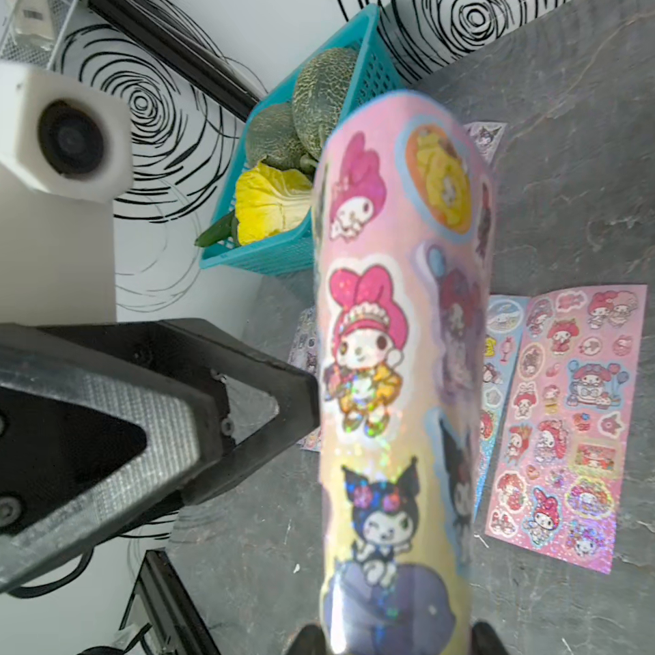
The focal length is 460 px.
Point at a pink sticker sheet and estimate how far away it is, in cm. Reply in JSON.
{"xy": [556, 487], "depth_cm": 29.5}
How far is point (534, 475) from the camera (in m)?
0.309
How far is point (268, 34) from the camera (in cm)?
66.1
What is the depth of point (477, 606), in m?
0.316
